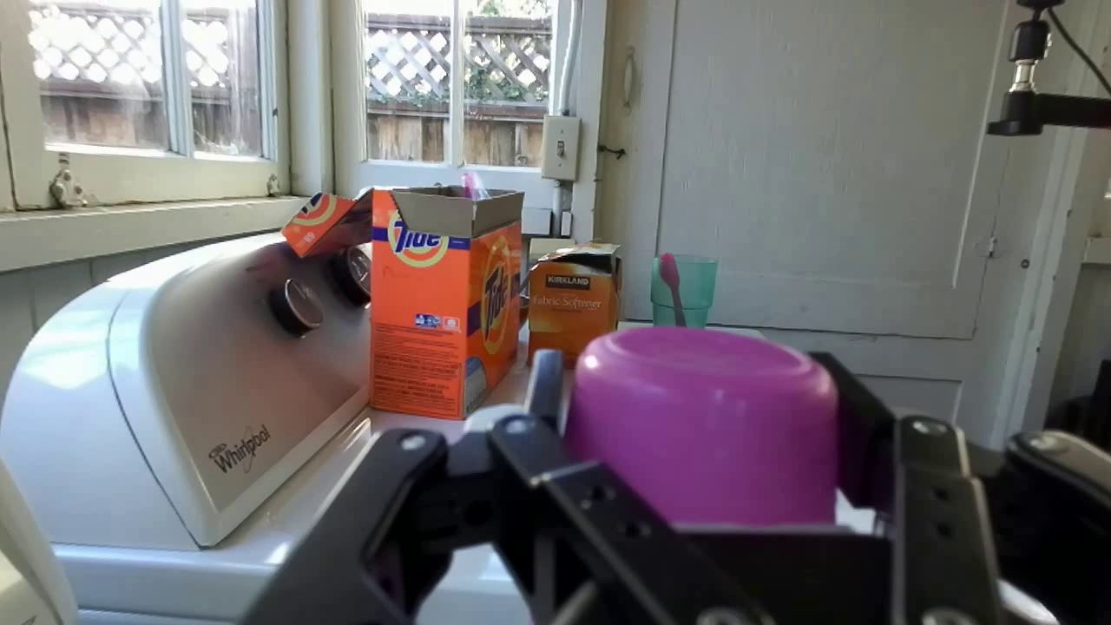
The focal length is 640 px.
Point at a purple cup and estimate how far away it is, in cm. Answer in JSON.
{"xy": [704, 435], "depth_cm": 11.9}
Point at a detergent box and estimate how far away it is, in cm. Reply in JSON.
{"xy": [422, 334], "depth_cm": 61.5}
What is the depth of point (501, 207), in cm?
67.5
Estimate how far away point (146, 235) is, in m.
0.752
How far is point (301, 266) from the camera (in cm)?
63.2
